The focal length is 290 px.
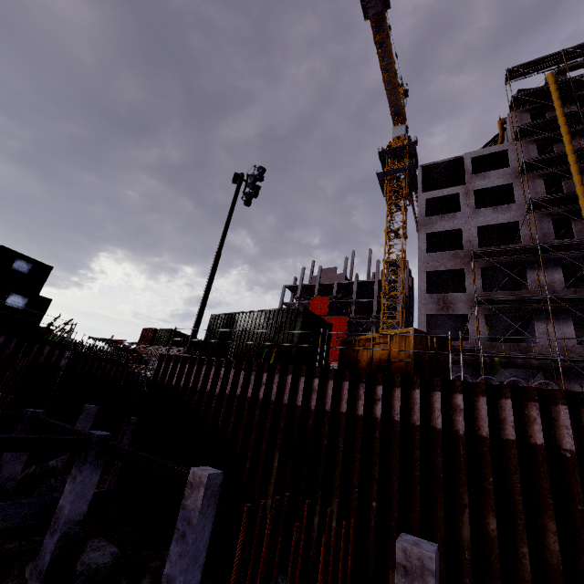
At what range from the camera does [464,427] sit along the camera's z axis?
715 cm

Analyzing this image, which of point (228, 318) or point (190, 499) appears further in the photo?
point (228, 318)

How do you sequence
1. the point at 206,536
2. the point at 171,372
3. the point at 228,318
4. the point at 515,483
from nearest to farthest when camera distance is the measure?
the point at 515,483 < the point at 206,536 < the point at 171,372 < the point at 228,318

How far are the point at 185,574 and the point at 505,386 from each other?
28.0ft

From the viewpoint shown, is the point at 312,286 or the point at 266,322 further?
the point at 312,286

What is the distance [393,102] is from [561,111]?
29415 millimetres

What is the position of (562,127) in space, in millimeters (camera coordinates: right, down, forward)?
(21065, -12824, 22734)

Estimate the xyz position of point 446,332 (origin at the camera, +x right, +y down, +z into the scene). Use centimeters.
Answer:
(1520, 399, 2870)

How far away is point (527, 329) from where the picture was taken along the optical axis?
24562mm

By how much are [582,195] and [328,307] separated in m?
42.9

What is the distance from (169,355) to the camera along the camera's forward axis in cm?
1320

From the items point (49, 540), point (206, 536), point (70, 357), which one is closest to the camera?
point (206, 536)

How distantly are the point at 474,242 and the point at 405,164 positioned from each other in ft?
83.6

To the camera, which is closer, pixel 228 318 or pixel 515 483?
pixel 515 483

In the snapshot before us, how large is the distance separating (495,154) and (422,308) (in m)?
17.3

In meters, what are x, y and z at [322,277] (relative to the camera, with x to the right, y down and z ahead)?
(6.80, -3.15, 64.94)

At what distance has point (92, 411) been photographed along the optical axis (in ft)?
61.0

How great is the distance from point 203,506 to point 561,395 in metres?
8.66

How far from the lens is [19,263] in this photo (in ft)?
63.6

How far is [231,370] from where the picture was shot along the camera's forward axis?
11.4m

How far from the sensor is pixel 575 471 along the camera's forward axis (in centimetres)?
600

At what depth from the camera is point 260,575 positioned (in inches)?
54.1

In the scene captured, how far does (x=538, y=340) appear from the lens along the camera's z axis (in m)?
19.9
